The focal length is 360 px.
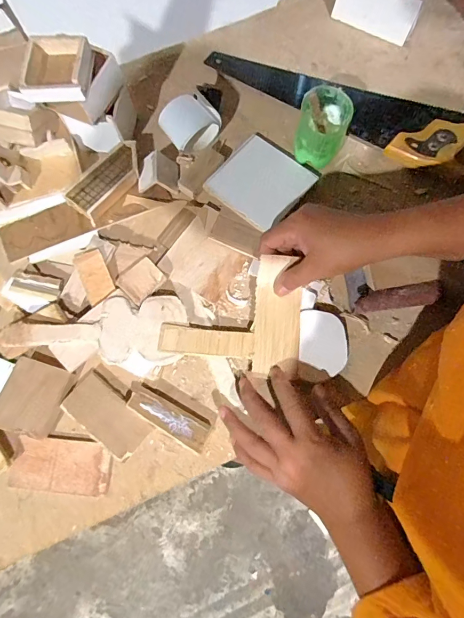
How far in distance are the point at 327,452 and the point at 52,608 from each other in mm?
1232

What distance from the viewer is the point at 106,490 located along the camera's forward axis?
1.219 ft

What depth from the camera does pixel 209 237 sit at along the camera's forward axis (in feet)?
1.390

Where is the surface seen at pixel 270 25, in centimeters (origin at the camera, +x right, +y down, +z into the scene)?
(5.7, -41.4, 53.1)

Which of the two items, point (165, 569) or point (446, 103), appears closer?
point (446, 103)

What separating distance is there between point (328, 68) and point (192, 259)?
0.343 meters

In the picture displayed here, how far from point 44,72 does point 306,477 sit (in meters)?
0.477

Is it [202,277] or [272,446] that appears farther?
[202,277]

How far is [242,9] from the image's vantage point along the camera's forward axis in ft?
2.842

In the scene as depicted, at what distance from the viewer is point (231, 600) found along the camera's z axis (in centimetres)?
107.6

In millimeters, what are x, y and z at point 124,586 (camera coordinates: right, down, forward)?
(-323, 835, 1092)

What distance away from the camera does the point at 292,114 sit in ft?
1.550

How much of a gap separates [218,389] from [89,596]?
110.8 centimetres

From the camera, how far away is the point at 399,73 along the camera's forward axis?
501 mm

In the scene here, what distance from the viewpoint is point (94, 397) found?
388mm

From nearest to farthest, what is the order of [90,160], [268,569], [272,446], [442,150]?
[272,446] → [442,150] → [90,160] → [268,569]

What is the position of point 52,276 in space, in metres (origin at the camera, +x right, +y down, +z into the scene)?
(-0.208, -0.038, 0.420)

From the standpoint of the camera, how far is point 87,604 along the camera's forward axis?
42.36 inches

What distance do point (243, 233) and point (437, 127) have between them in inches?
10.93

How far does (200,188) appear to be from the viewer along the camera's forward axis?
0.445m

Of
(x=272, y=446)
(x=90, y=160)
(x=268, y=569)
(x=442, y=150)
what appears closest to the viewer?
(x=272, y=446)

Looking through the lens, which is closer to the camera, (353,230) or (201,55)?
(353,230)

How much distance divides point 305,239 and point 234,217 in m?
0.112
